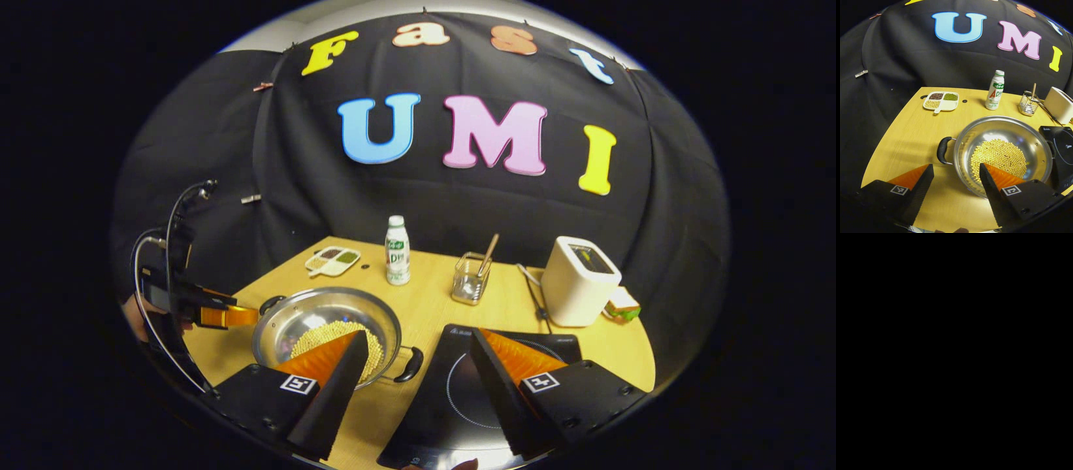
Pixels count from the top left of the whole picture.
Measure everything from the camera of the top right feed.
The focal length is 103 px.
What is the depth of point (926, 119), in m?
0.401
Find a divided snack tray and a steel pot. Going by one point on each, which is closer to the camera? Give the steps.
Divided snack tray: pixel (941, 100), depth ≈ 48.2 cm
Steel pot: pixel (1004, 152), depth ≈ 29.1 cm
Compare the depths: 29.1 < 48.2
Answer: steel pot
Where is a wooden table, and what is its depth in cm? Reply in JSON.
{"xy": [910, 138], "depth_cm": 31.9}
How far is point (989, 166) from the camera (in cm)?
12.4
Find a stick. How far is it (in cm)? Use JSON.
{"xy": [1034, 89], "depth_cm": 42.9}
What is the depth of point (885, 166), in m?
0.225
